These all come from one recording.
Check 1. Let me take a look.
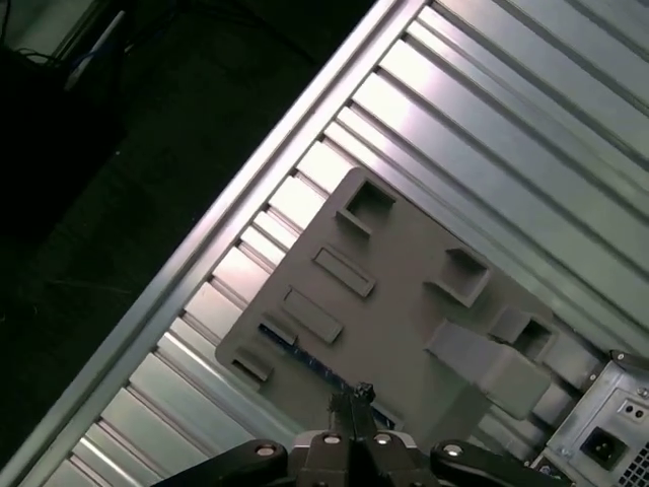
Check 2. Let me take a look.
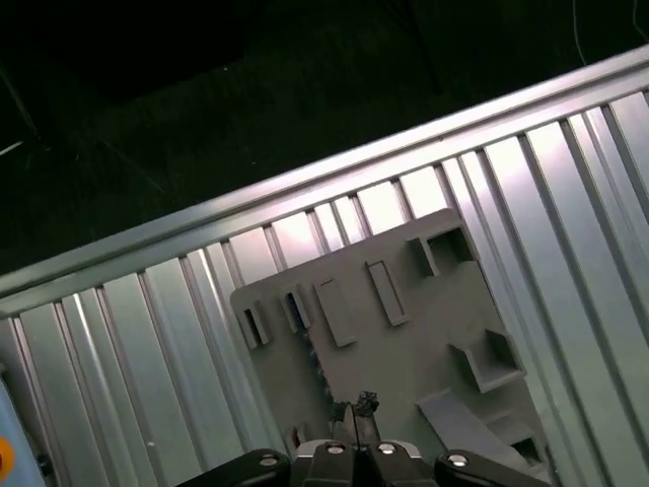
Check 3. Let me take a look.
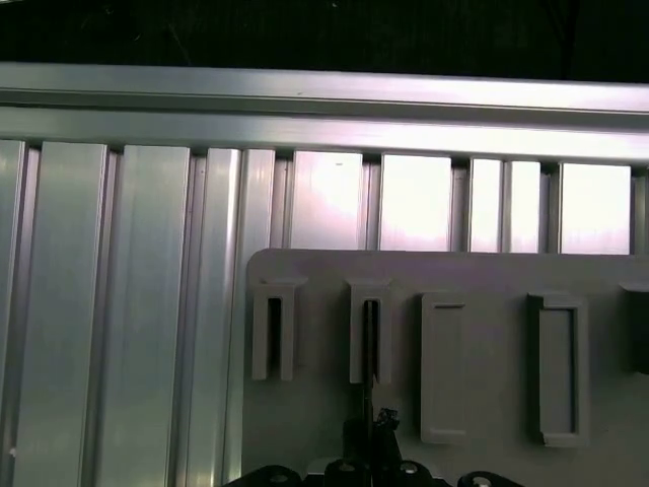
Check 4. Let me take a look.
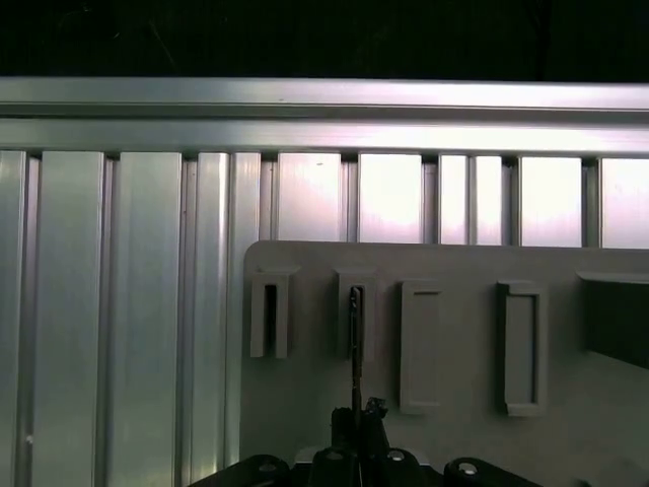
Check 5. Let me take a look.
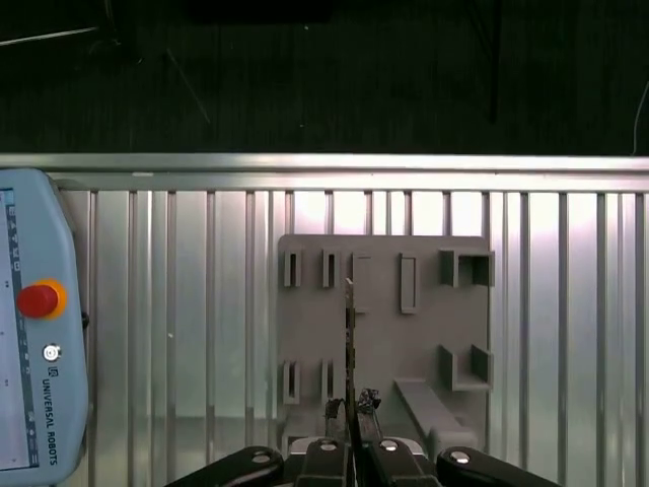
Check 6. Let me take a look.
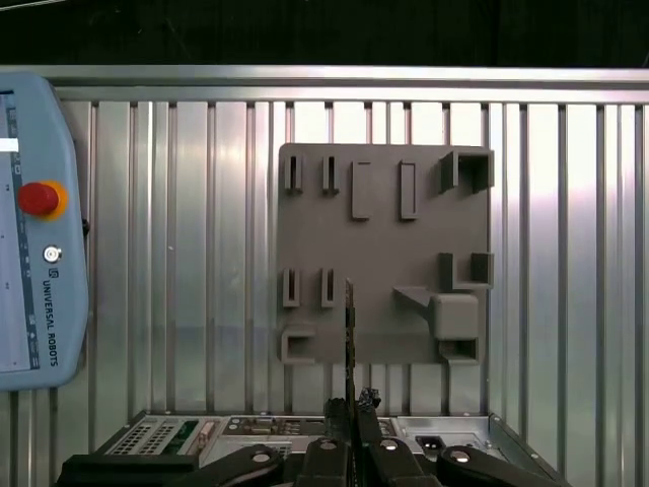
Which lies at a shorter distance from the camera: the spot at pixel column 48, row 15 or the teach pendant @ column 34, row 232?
the teach pendant @ column 34, row 232
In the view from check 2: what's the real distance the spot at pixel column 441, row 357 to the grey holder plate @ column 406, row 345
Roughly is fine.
3 cm
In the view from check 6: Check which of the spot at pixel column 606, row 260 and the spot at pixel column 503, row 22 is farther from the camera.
the spot at pixel column 503, row 22
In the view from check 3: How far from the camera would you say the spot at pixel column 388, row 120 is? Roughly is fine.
18 cm
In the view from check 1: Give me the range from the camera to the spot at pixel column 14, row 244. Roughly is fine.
115 cm
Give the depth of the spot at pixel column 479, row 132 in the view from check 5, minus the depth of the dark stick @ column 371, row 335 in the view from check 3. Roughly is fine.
106 cm
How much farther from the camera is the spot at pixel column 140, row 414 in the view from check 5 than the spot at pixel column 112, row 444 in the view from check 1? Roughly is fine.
6 cm
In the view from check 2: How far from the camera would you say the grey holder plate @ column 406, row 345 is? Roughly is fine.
34 cm
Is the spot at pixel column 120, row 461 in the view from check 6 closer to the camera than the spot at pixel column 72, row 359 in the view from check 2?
yes
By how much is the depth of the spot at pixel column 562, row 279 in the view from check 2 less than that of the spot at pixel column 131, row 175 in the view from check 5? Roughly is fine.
6 cm
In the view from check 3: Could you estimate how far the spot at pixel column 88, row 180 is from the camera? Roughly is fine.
18 cm
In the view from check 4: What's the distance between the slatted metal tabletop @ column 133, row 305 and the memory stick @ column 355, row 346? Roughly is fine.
11 cm
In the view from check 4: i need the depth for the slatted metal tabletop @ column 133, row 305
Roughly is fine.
20 cm
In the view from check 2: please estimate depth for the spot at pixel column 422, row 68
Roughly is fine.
117 cm
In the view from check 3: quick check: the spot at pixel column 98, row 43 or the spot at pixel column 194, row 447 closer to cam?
the spot at pixel column 194, row 447
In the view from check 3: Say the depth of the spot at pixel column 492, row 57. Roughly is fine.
97 cm
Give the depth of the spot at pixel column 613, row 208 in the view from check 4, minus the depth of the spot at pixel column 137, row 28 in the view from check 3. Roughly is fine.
-79 cm
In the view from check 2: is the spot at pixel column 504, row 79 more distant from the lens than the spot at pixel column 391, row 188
yes
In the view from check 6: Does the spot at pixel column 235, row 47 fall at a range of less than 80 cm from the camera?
no
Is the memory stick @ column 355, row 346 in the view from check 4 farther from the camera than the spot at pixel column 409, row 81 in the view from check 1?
no
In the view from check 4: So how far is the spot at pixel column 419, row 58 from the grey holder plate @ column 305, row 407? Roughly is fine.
100 cm
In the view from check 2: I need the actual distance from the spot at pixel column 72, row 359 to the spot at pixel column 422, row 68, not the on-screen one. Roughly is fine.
115 cm
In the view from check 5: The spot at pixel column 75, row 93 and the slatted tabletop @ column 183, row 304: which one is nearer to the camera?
the slatted tabletop @ column 183, row 304
